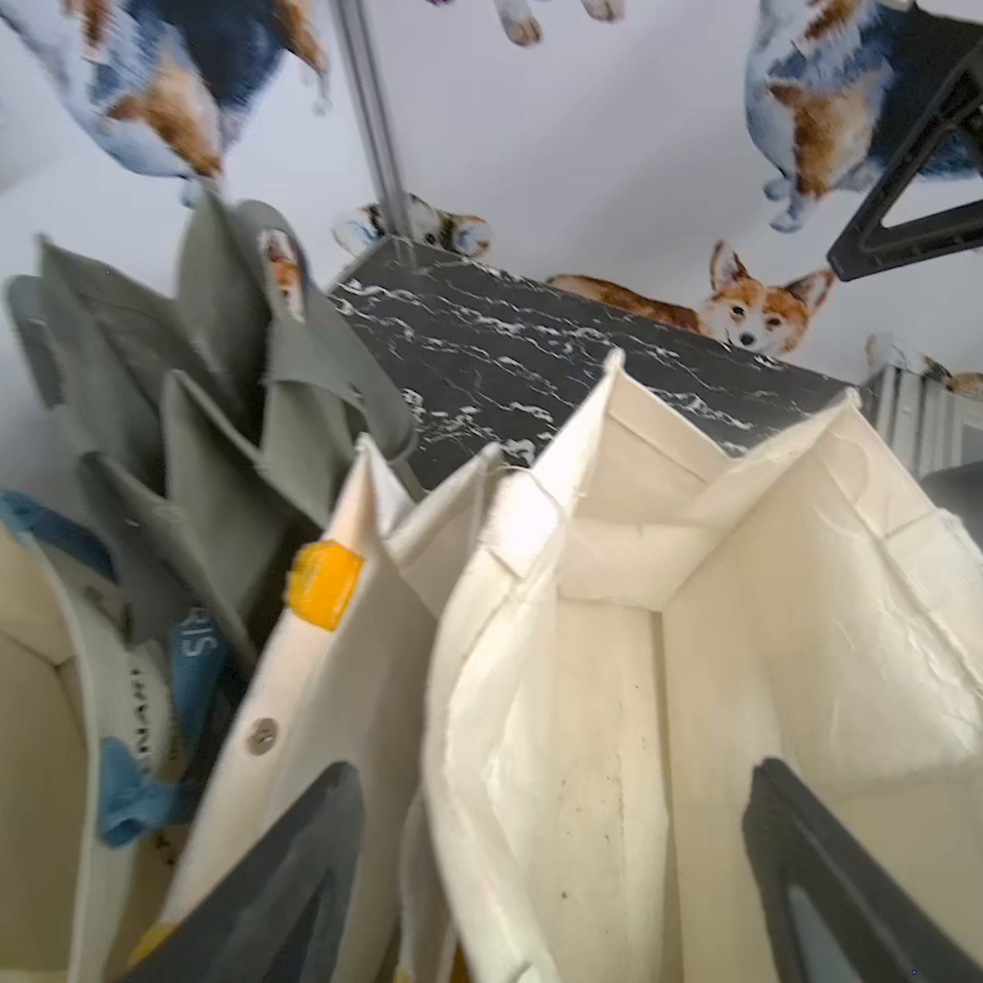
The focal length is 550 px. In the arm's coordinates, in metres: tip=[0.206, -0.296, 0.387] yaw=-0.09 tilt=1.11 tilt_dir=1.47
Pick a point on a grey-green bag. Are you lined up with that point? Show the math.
Grey-green bag: pixel (187, 465)
Where the gripper would land, going straight down: (551, 890)
Gap right in the image ≈ -0.173 m
Gap up in the image ≈ 0.143 m
Image right, in the arm's axes = (cos(yaw), sin(yaw)) = (cos(-0.09), sin(-0.09)) = (0.996, -0.090)
Image up, in the arm's axes = (-sin(yaw), cos(yaw)) = (0.090, 0.996)
Move = gap right * image right + gap up * image up = -0.173 * (0.996, -0.090) + 0.143 * (0.090, 0.996) = (-0.159, 0.158) m
Target = tip + move = (0.206, -0.296) + (-0.159, 0.158) = (0.047, -0.138) m
Distance to move = sqrt((-0.159)^2 + 0.158^2) = 0.224 m
Lined up (within 0.02 m)? 0.224 >= 0.02, so no
